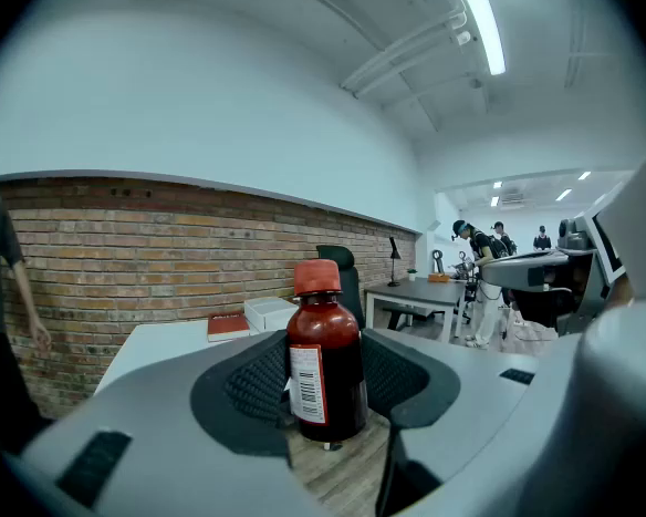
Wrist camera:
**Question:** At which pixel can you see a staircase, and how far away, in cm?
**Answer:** can't see any staircase

**Question:** What is the distance between the camera and pixel (174,224) (cm)? Number only.
**Answer:** 61.6

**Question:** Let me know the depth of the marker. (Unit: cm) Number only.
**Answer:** marker not visible

**Question:** Estimate the distance between the camera and pixel (305,292). (Unit: cm) Number only.
**Answer:** 9.6

